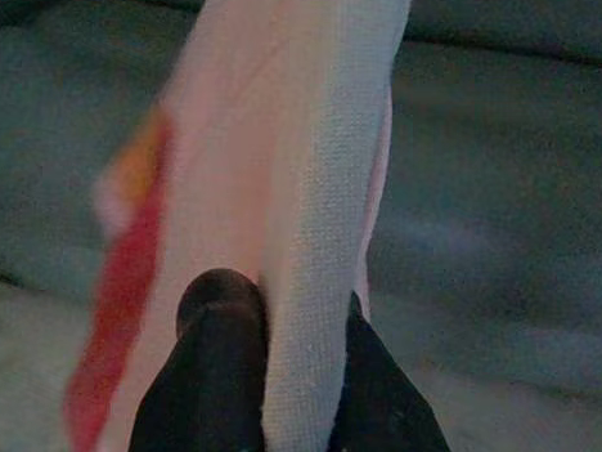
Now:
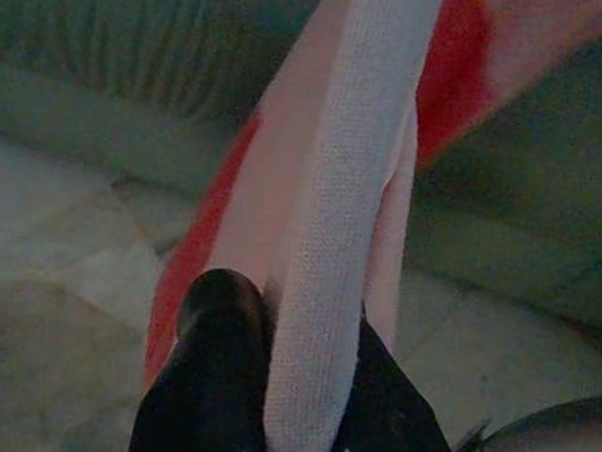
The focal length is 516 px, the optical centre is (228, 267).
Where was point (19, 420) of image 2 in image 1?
out of view
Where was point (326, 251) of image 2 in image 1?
moved
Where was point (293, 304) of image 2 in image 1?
moved
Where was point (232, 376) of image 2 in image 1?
on the gripper
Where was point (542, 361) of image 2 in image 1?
out of view
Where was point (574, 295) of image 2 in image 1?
out of view
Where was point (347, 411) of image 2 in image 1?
on the gripper
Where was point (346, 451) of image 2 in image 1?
on the gripper
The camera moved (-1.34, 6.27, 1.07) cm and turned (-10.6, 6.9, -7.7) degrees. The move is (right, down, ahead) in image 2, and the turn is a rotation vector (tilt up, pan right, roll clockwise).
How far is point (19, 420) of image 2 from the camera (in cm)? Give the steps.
Match in image 1: out of view, so can't triangulate
Estimated depth ≈ 66.6 cm
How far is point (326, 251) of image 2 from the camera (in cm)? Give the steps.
Match in image 1: it moved, so can't triangulate
Estimated depth ≈ 6.1 cm
